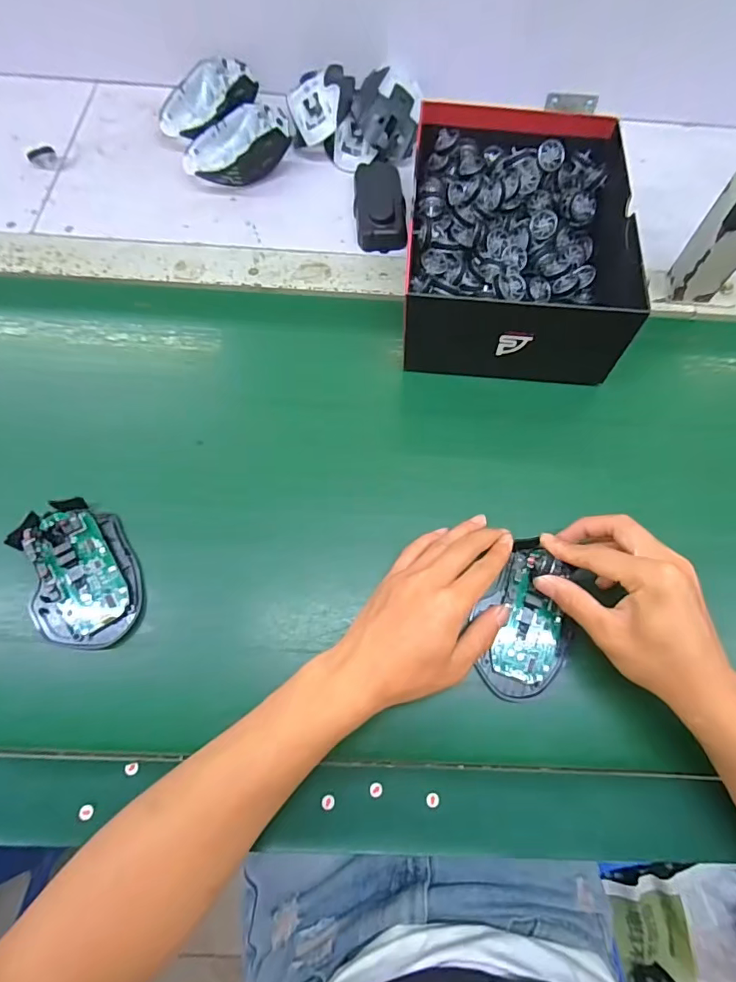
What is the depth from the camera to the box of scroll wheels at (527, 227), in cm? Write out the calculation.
Opposite edges: (522, 108), (522, 380)
Physical span parallel to the image plane ≈ 25.3 cm
Span in pixels = 380 - 108 = 272 px
Focal length ≈ 480 px
Depth = focal length × physical span / span in pixels = 480 × 25.3 / 272 = 44.6 cm
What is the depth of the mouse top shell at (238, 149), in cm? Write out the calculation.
Opposite edges: (188, 174), (282, 108)
Physical span parallel to the image plane ≈ 12.3 cm
Span in pixels = √((282 - 188)² + (174 - 108)²) = 115 px
Depth = focal length × physical span / span in pixels = 480 × 12.3 / 115 = 51.3 cm
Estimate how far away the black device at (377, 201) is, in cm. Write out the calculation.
Opposite edges: (377, 160), (382, 254)
Physical span parallel to the image plane ≈ 9.7 cm
Span in pixels = √((382 - 377)² + (254 - 160)²) = 94 px
Depth = focal length × physical span / span in pixels = 480 × 9.7 / 94 = 49.5 cm
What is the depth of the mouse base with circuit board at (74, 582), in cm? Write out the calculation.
Opposite edges: (54, 500), (107, 649)
Physical span parallel to the image plane ≈ 11.7 cm
Span in pixels = √((107 - 54)² + (649 - 500)²) = 158 px
Depth = focal length × physical span / span in pixels = 480 × 11.7 / 158 = 35.5 cm
